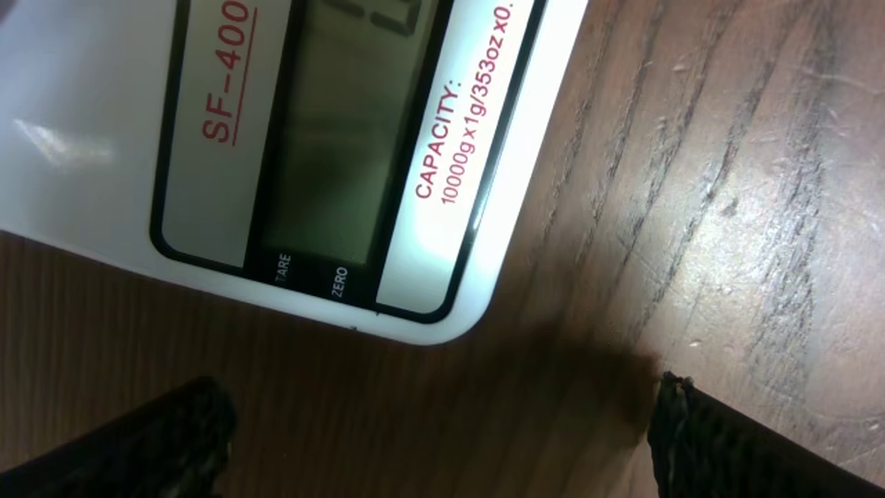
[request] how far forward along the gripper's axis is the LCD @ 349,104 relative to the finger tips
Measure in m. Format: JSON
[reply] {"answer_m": 0.008}
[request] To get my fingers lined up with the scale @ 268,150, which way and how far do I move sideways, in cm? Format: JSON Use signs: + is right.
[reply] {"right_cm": -2.9}
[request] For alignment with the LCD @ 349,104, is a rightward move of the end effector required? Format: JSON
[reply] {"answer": false}
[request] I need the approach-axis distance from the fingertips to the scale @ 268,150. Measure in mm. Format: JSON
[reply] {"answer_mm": 6}
